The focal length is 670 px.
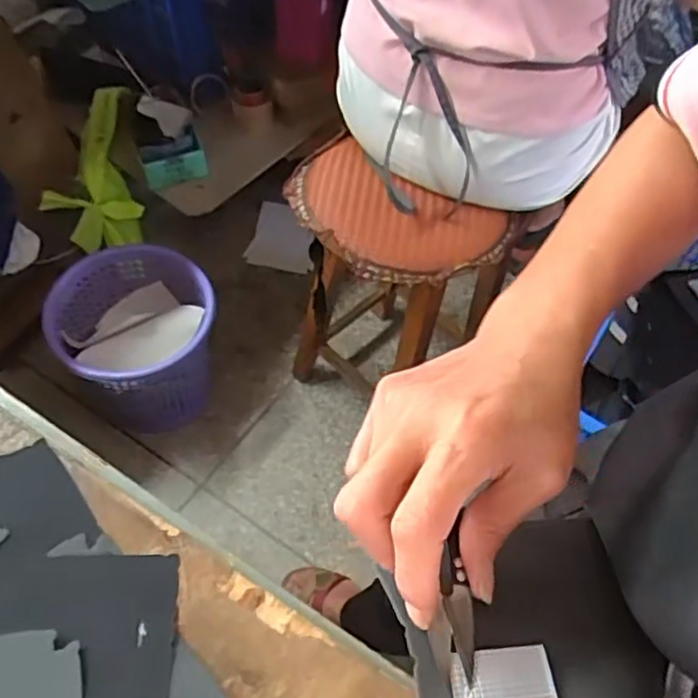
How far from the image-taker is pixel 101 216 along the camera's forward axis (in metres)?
1.54

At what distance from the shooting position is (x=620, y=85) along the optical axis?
827 mm

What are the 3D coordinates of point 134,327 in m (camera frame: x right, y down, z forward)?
(-0.388, -0.037, 1.221)

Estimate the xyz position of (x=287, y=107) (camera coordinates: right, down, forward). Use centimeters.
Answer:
(-13.9, -53.9, 154.1)

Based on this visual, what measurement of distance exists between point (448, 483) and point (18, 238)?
1.38 meters

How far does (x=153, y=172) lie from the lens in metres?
1.56

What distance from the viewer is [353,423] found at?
144.3 centimetres

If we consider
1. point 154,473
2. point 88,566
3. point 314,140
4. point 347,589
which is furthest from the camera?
point 314,140

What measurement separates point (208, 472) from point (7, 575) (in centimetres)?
93.0

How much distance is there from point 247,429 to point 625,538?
3.934 feet

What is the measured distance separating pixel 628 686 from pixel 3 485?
1.365 feet

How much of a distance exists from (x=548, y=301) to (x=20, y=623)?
1.187 ft

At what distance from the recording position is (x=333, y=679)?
41.2 cm

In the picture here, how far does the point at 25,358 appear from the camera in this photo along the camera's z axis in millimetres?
1578

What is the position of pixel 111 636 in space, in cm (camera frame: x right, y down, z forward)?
(-14.7, 17.9, 40.9)

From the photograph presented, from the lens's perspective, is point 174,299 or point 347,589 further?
point 174,299

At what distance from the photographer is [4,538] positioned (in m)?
0.45

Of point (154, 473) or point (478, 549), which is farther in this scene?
point (154, 473)

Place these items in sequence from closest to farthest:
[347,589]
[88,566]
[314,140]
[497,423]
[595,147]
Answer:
[497,423] < [88,566] < [595,147] < [347,589] < [314,140]

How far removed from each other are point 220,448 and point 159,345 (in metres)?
0.28

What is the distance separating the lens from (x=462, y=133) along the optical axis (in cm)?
80.4

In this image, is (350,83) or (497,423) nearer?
(497,423)

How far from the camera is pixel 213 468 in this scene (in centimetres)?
135.4
